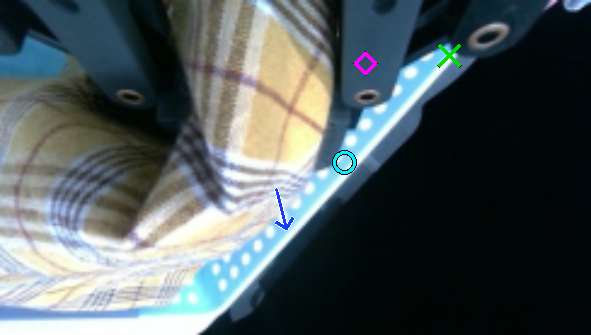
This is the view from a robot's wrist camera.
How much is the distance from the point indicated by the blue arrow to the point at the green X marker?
16.3 cm
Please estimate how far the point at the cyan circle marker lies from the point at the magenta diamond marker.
15.6 cm
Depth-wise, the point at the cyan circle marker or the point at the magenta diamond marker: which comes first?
the point at the magenta diamond marker
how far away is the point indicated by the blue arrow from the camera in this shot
22.8 cm
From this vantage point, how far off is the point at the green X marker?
19.6 cm
